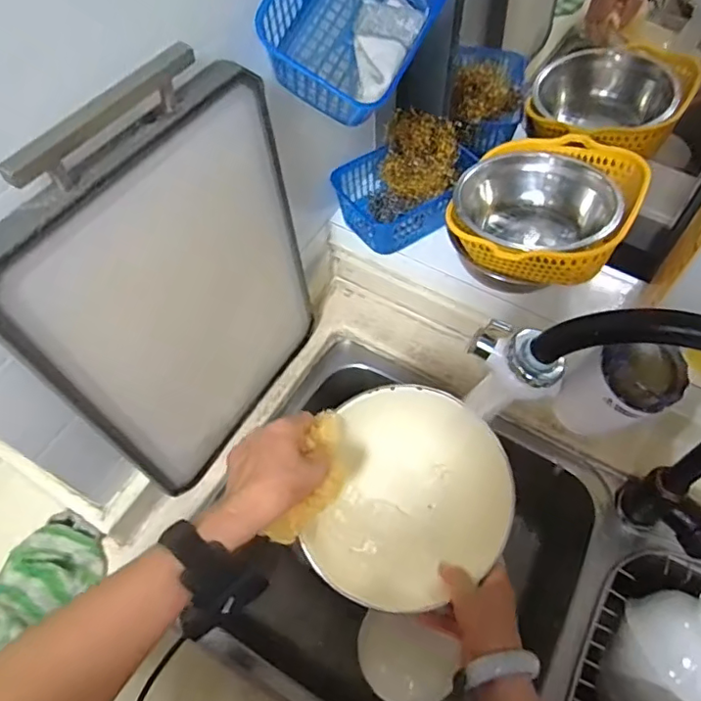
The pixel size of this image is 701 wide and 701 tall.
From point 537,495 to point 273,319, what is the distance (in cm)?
44.4

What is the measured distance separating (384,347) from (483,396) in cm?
24.3

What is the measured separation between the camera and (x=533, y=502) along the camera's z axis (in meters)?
0.77

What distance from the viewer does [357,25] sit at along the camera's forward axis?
1.615 ft

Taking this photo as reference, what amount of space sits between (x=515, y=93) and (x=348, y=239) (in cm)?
30.9

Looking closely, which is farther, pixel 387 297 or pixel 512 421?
pixel 387 297

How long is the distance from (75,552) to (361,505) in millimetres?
295

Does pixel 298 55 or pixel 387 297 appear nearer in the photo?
pixel 298 55

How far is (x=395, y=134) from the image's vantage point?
675mm

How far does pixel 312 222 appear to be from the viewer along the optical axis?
2.330ft

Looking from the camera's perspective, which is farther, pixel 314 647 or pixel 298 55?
pixel 314 647

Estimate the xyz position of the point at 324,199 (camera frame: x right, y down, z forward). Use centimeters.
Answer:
(-3.1, -19.6, 71.4)

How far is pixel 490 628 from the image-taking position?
1.492 ft

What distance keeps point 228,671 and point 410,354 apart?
0.40 m

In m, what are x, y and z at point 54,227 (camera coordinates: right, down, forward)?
(-0.182, -0.077, 0.357)

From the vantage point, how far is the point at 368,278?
0.75m

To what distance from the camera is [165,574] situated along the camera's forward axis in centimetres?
40.7

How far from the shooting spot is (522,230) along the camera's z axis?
630mm

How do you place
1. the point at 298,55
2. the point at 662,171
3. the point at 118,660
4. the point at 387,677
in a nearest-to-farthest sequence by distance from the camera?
the point at 118,660, the point at 298,55, the point at 387,677, the point at 662,171

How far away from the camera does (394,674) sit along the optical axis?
666 mm

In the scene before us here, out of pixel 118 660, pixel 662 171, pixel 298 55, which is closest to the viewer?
pixel 118 660

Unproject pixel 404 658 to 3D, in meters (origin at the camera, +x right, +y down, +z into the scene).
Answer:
(0.068, 0.369, 0.673)

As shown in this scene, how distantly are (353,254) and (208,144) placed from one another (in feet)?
1.09
